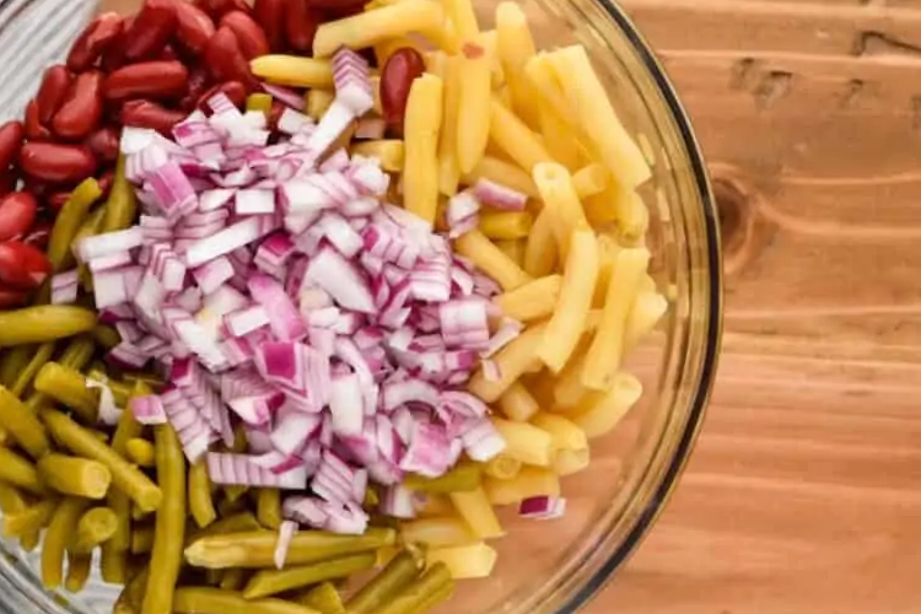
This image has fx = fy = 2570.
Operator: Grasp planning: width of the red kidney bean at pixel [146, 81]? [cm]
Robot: About 0.8 centimetres.
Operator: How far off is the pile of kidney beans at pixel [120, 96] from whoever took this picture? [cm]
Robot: About 56.1 centimetres.
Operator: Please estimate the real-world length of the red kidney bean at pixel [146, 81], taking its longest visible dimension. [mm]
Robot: About 18 millimetres.
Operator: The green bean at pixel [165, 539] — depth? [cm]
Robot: About 54.3 centimetres.
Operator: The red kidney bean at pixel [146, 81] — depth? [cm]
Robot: About 55.8 centimetres.
